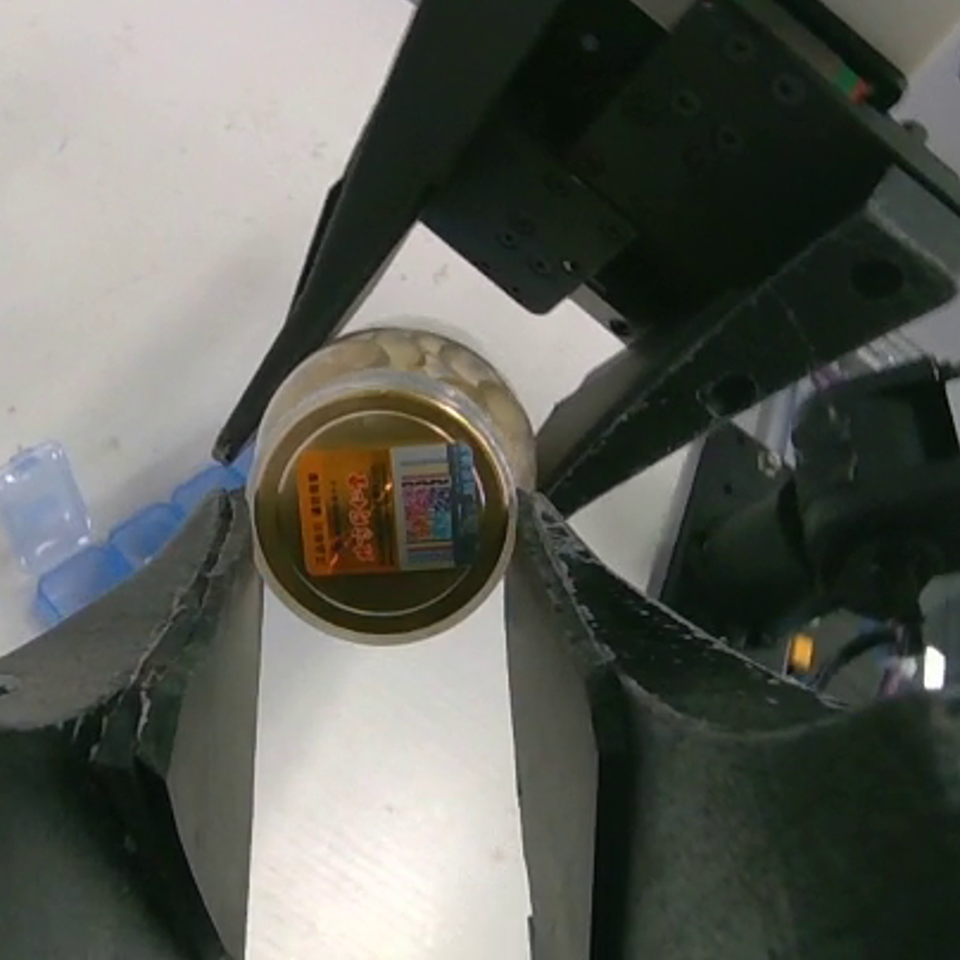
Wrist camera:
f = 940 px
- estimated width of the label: 18 millimetres
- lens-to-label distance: 135 millimetres
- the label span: 26 millimetres
